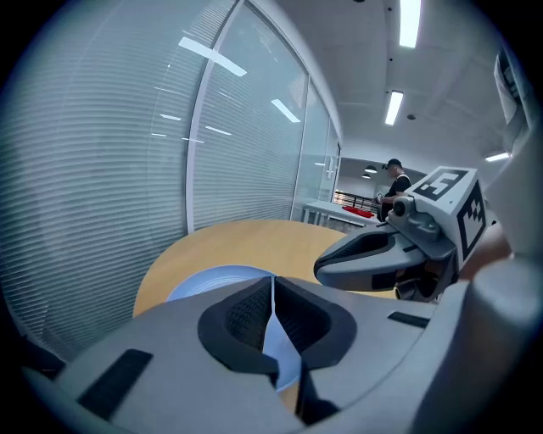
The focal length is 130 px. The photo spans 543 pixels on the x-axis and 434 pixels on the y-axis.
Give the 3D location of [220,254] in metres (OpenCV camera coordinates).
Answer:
(-0.179, 0.135, 0.418)

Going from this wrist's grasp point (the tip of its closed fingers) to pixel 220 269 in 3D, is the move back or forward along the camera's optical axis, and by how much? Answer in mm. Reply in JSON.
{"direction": "forward", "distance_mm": 168}

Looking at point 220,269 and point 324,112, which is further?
point 324,112

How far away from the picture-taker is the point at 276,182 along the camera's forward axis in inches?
44.24

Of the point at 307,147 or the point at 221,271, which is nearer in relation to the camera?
the point at 221,271

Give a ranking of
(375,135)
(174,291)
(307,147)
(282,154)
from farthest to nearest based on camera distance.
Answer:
1. (375,135)
2. (307,147)
3. (282,154)
4. (174,291)

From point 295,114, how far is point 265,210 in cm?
103.5

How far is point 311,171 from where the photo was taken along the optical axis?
1806 mm

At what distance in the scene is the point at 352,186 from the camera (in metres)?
4.288

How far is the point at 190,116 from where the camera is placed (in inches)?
16.88

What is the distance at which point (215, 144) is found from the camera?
0.581 metres

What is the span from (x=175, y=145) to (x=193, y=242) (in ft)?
1.378

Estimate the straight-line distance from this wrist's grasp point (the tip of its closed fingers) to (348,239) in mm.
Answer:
95

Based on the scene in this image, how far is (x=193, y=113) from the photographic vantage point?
0.424 meters

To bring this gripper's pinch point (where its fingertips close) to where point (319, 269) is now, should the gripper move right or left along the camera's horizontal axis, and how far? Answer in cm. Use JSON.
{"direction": "right", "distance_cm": 4.2}

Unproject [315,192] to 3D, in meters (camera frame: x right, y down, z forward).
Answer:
(0.772, -0.415, 2.192)

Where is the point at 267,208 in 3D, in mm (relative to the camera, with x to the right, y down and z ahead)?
(-35, -70, 1113)

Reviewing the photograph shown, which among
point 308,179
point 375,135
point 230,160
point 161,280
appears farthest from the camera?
point 375,135

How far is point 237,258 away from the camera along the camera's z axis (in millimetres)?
417

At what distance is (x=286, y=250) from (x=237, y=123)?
74.1 cm

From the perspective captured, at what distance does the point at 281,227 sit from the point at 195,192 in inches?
19.93

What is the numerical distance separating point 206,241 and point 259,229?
0.287 m

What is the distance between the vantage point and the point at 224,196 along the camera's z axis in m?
0.718

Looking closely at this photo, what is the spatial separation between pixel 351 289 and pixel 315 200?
7.751ft

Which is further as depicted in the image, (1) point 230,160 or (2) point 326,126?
(2) point 326,126

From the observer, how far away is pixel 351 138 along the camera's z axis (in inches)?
133.19

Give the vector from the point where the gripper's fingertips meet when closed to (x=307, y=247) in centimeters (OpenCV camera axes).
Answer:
(15.2, 8.6, 44.3)
